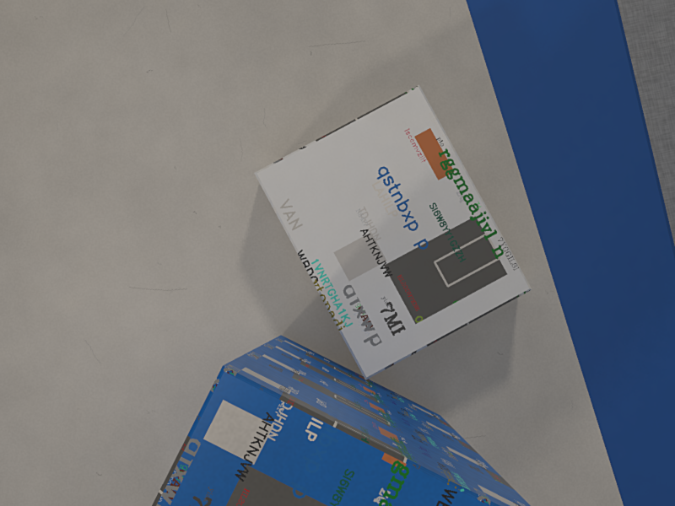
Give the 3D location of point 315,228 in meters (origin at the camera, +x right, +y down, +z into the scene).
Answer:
(-0.008, -0.009, 0.346)

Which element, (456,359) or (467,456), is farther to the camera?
(456,359)

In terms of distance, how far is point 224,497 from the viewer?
17.2 centimetres

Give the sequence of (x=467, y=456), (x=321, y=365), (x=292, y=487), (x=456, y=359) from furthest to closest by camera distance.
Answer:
1. (x=456, y=359)
2. (x=321, y=365)
3. (x=467, y=456)
4. (x=292, y=487)

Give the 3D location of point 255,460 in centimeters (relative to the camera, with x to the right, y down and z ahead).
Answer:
(-1.5, 3.9, 17.2)

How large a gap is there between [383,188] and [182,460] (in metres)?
0.191

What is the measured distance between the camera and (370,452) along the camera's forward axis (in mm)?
172

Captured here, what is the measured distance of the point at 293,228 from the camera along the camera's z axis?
1.135 feet

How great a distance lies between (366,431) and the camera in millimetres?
184

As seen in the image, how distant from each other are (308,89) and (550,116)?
0.323 feet

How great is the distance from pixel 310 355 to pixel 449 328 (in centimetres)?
5.3

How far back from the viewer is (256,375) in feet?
0.608

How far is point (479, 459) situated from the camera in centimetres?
25.3

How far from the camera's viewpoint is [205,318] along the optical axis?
0.370m

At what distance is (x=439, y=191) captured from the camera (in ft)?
1.139

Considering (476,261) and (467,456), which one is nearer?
(467,456)

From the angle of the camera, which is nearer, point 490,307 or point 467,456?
point 467,456

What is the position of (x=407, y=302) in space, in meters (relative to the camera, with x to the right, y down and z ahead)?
(0.026, 0.018, 0.345)

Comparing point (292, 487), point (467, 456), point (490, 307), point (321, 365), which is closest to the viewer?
point (292, 487)

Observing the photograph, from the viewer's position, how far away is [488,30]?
1.239 ft

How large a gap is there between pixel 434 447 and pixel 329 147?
155mm

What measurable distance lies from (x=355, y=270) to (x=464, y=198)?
49mm

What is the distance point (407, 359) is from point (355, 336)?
0.115 feet
